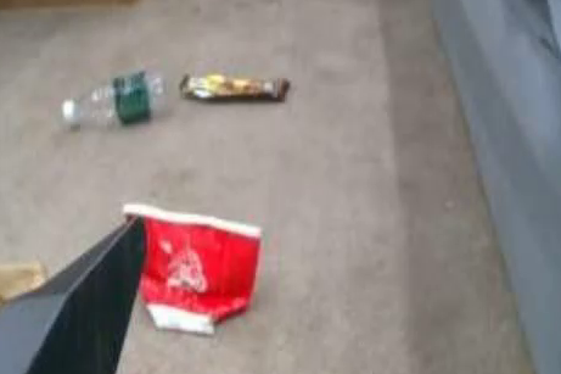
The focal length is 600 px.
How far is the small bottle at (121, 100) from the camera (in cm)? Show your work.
Physical span ≈ 17.3 cm
Edges: (63, 113), (165, 91)
Span in pixels = sqrt((165 - 63)^2 + (113 - 91)^2) = 104 px
Distance from the camera = focal length * physical span / span in pixels = 600 * 17.3 / 104 = 99.8 cm
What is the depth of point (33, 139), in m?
1.02
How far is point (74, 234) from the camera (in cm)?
80.5
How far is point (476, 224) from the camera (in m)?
0.79
